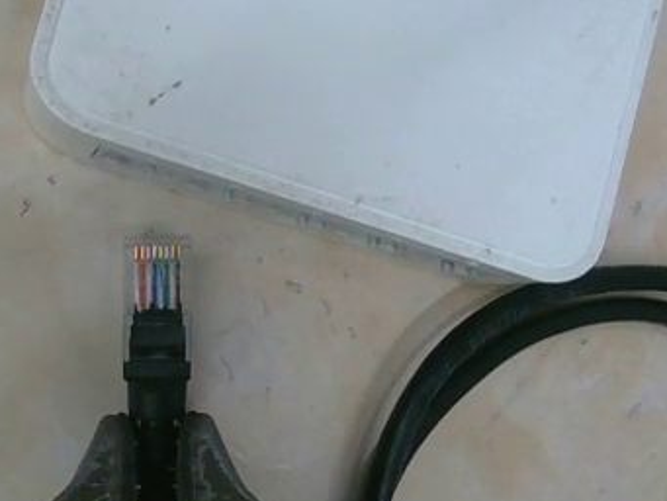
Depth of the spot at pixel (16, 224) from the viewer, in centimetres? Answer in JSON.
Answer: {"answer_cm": 14.1}
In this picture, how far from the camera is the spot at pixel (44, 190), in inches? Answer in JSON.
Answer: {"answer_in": 5.6}
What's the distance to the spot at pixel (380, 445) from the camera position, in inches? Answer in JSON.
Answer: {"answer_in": 6.4}
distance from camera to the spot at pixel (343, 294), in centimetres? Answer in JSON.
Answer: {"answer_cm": 16.4}
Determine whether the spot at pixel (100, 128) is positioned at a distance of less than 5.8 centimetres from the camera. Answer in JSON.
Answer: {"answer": false}
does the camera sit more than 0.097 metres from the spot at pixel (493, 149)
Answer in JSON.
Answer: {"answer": true}
